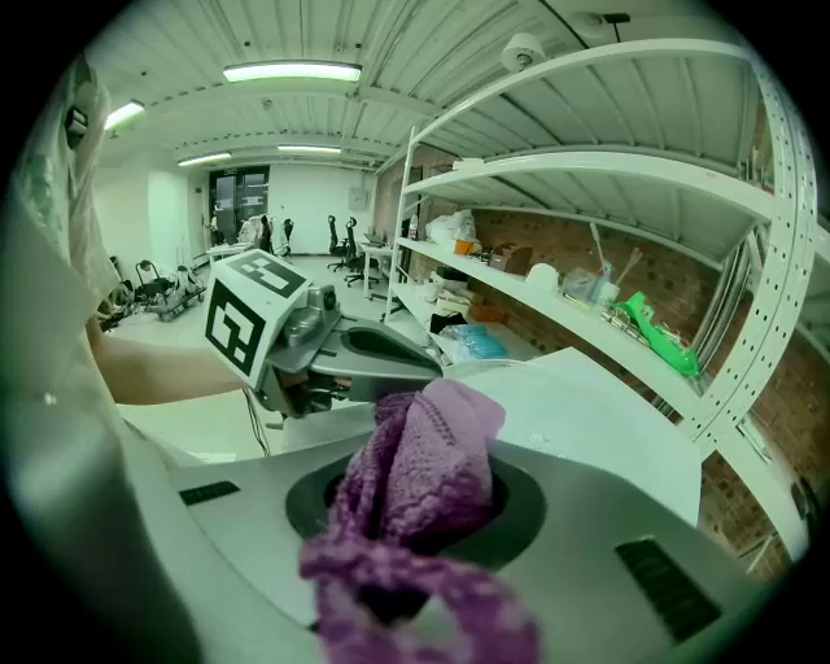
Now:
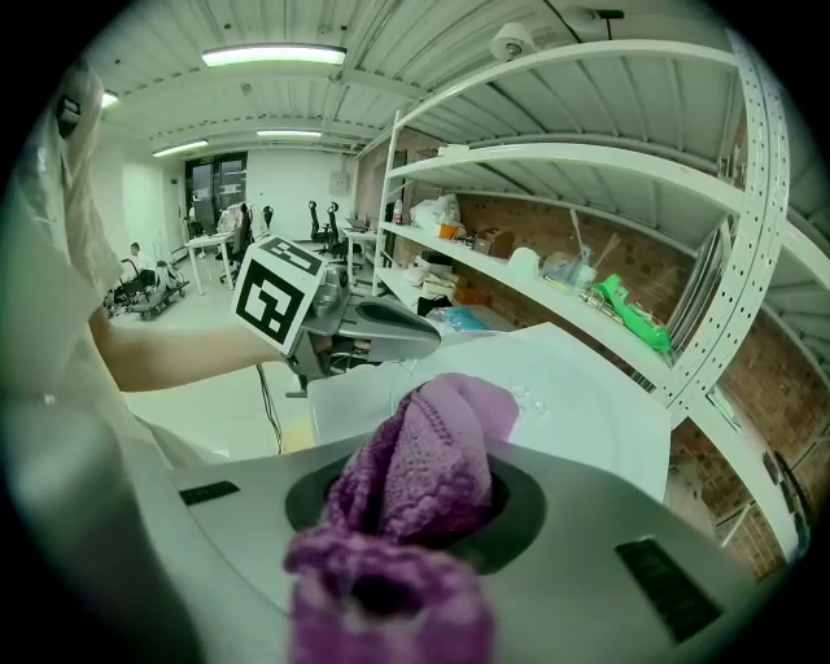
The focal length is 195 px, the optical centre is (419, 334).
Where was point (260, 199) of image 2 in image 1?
[280, 211]
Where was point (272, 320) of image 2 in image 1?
[237, 349]
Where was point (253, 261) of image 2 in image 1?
[217, 280]
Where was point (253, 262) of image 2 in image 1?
[217, 282]
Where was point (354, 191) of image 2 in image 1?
[373, 207]
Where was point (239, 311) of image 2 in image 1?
[207, 335]
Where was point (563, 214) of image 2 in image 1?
[582, 228]
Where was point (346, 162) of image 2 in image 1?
[365, 179]
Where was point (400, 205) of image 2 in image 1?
[415, 221]
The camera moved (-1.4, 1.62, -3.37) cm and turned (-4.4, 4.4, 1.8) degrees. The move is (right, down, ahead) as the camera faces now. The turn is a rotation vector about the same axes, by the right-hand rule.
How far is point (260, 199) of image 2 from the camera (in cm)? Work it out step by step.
In image 1: (280, 211)
Lens distortion: too large to triangulate
Depth ≈ 347.4 cm
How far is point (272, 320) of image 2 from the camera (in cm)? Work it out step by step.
In image 1: (237, 349)
Lens distortion: too large to triangulate
Depth ≈ 12.7 cm
